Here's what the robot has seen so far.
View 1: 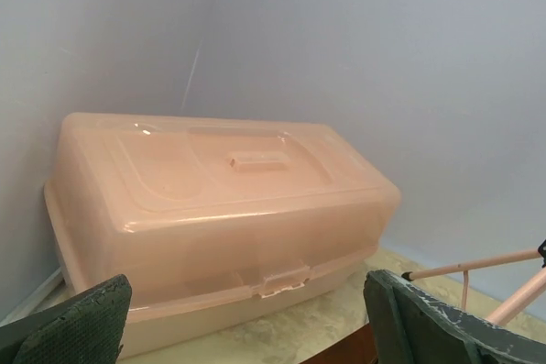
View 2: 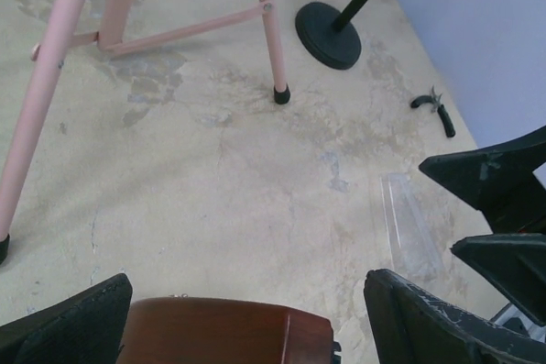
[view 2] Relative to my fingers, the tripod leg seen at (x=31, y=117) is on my left.
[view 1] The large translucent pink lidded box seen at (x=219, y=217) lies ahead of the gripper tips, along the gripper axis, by 0.162 m.
